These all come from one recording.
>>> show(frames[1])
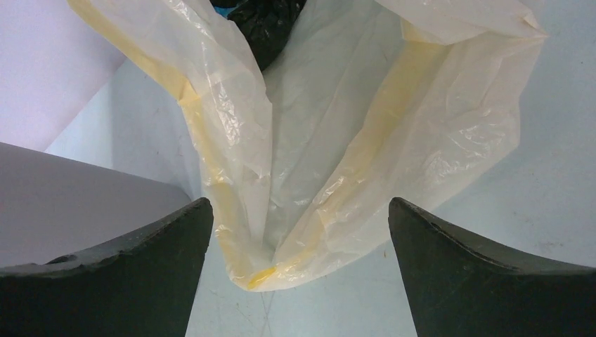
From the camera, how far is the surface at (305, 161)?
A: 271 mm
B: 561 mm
A
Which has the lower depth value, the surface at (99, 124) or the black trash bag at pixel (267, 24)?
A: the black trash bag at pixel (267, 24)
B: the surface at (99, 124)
A
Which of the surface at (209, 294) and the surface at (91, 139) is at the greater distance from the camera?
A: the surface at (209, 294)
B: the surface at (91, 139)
B
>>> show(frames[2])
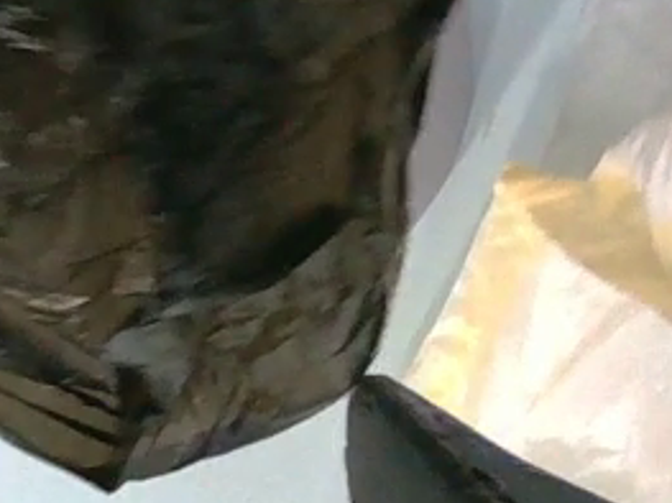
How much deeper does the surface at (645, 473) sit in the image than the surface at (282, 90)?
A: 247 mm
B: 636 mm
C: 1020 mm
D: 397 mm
A
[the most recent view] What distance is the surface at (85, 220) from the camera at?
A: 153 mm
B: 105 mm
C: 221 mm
A
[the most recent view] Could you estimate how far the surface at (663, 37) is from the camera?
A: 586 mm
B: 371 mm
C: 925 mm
B
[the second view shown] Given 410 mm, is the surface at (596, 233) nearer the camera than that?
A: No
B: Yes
B
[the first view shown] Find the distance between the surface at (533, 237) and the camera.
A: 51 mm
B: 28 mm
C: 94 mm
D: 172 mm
D
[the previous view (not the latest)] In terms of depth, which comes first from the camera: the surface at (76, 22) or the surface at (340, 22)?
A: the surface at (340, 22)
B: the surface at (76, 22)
A
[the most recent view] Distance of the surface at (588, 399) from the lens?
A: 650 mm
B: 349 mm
B
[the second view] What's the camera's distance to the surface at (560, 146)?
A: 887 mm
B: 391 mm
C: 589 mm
B
